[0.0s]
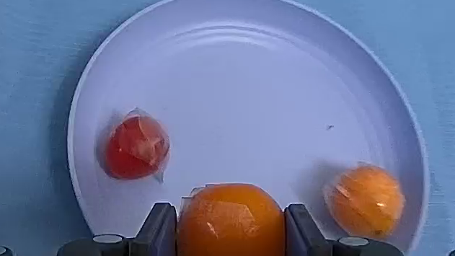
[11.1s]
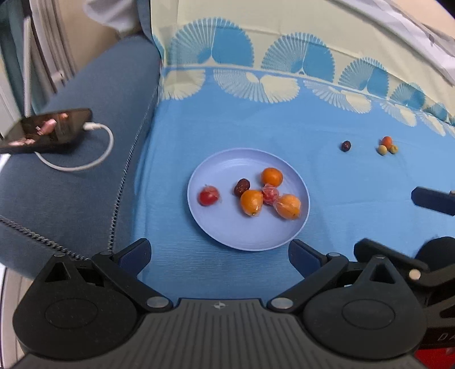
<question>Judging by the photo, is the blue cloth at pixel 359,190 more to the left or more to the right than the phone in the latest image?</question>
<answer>right</answer>
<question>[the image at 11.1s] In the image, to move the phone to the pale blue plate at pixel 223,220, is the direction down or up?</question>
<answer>down</answer>
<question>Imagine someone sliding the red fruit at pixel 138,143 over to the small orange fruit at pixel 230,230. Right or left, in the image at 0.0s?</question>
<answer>right</answer>
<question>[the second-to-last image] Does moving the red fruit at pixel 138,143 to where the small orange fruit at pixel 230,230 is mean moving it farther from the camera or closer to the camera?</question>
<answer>closer</answer>
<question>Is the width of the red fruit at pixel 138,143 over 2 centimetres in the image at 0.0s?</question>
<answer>yes</answer>
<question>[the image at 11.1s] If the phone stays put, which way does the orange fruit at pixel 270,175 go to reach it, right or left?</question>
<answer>left</answer>
